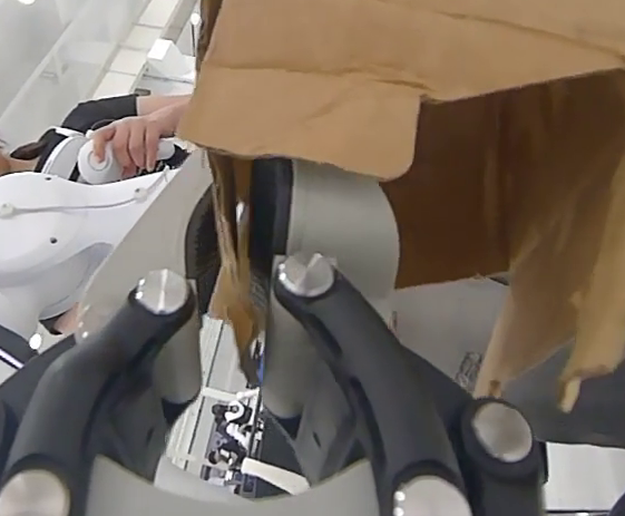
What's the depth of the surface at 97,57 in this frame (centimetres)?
484.8 centimetres
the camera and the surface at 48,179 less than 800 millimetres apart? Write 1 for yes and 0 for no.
1
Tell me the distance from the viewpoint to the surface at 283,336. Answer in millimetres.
90 millimetres
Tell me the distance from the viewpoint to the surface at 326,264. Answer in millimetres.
91 millimetres
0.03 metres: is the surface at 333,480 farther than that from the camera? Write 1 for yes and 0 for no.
1
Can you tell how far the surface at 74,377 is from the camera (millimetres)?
72 millimetres
